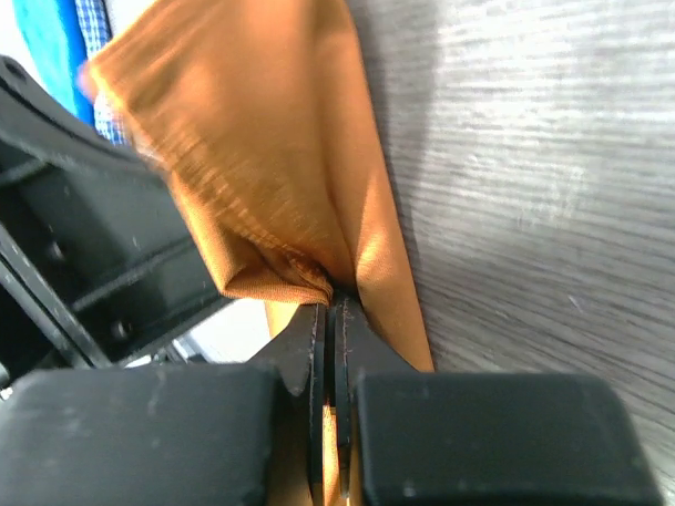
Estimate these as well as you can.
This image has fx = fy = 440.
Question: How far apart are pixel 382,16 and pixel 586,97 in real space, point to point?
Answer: 6.1 cm

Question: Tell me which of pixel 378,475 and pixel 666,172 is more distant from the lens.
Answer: pixel 666,172

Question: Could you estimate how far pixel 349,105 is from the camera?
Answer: 12.6 cm

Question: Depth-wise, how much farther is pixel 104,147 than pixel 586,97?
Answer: 5.4 cm

